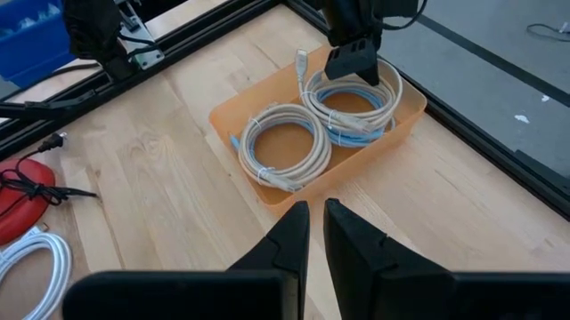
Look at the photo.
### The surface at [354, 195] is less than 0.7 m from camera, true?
Yes

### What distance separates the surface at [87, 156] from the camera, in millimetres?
Approximately 514 mm

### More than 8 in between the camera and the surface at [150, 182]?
Yes

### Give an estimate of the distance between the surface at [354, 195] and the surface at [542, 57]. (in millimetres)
Approximately 1771 mm

